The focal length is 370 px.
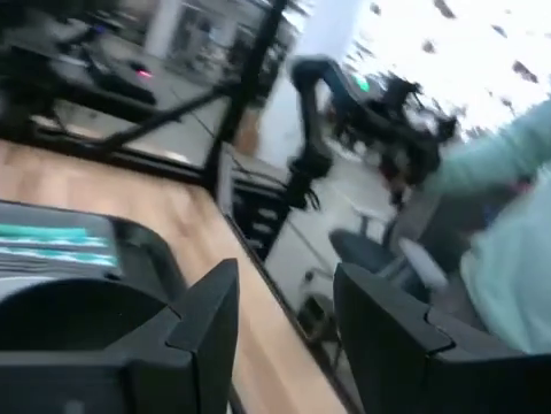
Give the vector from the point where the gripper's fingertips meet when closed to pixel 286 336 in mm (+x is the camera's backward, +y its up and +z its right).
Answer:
(-318, -129, 8)

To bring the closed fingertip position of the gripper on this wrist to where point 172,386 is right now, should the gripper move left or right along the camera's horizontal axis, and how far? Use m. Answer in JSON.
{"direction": "left", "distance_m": 0.017}

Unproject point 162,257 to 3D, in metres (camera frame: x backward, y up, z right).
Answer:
(-0.450, -0.061, -0.140)

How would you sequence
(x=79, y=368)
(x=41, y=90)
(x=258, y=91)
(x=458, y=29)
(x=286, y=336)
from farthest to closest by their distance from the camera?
(x=458, y=29)
(x=258, y=91)
(x=41, y=90)
(x=286, y=336)
(x=79, y=368)

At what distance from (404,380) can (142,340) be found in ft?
0.153

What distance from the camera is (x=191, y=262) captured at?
471 mm

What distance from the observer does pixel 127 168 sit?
2.065ft

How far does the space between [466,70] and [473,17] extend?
42.6cm

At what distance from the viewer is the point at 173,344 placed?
59mm

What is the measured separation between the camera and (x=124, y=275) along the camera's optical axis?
15.25 inches

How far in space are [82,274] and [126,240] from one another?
0.090 meters

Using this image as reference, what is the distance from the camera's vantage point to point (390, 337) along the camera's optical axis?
7.2cm

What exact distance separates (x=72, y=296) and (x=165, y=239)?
0.195 metres

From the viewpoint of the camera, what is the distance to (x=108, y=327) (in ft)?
0.998

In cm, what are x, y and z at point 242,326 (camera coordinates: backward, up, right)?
(-40.8, -13.1, -3.7)

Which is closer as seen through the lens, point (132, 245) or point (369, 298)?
point (369, 298)

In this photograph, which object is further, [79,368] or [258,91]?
[258,91]

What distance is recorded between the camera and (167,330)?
64 millimetres

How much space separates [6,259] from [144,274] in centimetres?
13.2

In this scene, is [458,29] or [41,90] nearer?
[41,90]

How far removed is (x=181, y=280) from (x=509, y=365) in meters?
0.413

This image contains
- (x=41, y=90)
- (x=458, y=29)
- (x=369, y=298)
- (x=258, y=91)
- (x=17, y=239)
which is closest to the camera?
(x=369, y=298)

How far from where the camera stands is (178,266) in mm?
448

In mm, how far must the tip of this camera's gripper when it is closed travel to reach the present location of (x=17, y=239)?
355

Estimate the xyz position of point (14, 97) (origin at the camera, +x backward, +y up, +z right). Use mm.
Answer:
(-551, 171, -407)

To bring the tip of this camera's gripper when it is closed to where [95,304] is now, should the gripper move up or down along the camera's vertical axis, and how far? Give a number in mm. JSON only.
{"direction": "down", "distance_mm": 63}

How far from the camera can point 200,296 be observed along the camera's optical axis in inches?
3.12
